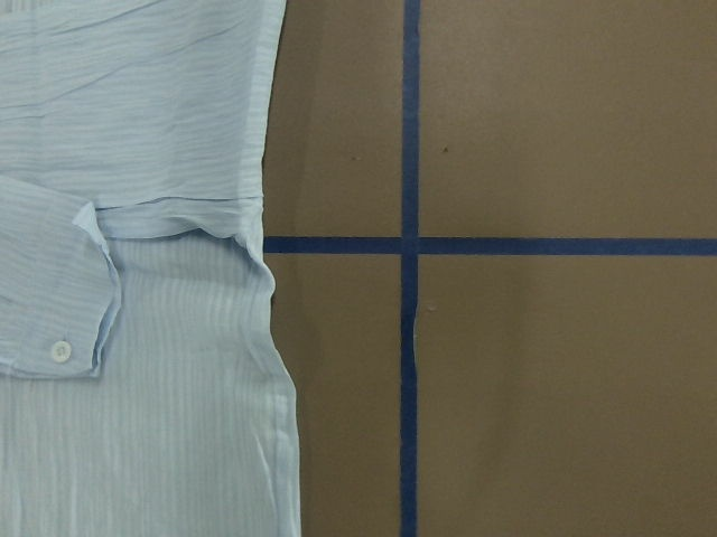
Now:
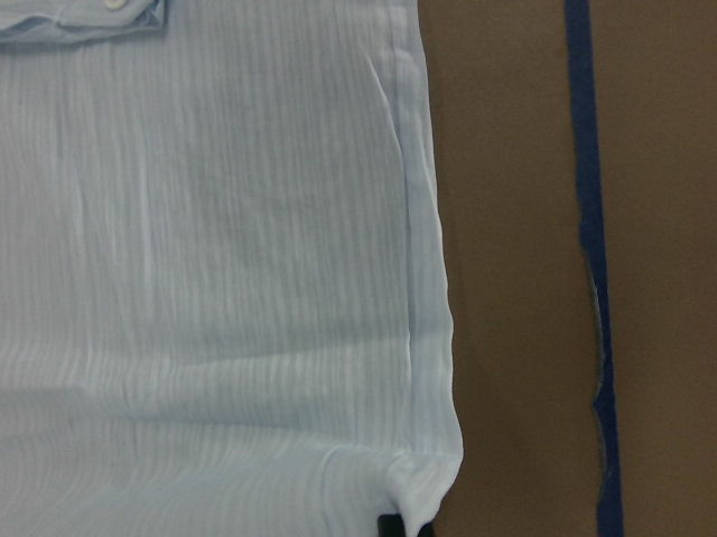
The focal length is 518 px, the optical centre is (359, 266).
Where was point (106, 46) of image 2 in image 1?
[51, 384]
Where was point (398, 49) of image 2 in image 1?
[279, 431]
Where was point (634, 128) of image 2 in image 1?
[443, 512]
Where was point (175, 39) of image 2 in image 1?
[108, 389]
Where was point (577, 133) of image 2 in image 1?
[404, 511]
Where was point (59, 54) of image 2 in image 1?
[11, 382]
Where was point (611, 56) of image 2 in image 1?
[433, 457]
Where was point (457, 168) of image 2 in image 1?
[316, 523]
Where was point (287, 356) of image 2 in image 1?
out of view
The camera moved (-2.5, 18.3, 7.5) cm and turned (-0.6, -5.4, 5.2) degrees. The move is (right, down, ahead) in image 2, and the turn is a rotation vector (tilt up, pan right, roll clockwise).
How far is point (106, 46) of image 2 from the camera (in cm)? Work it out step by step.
In image 1: (51, 384)
Lens distortion: small
Corrected for the turn = (51, 384) rotated by (0.6, 5.4, -5.2) degrees = (125, 397)
Disparity in y = 397 - 46 = 351 px
Pixels from centre = 397 - 266 = 131 px
Depth = (focal length * move down - pixels from centre * move ahead) / disparity = (518 * 18.3 - 131 * 7.5) / 351 = (9479.4 - 982.5) / 351 = 8496.9 / 351 = 24.2 cm
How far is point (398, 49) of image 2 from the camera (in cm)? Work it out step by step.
In image 1: (279, 431)
Lens distortion: small
Corrected for the turn = (279, 431) rotated by (0.6, 5.4, -5.2) degrees = (343, 428)
Disparity in y = 428 - 49 = 379 px
Pixels from centre = 428 - 266 = 162 px
Depth = (focal length * move down - pixels from centre * move ahead) / disparity = (518 * 18.3 - 162 * 7.5) / 379 = (9479.4 - 1215) / 379 = 8264.4 / 379 = 21.8 cm
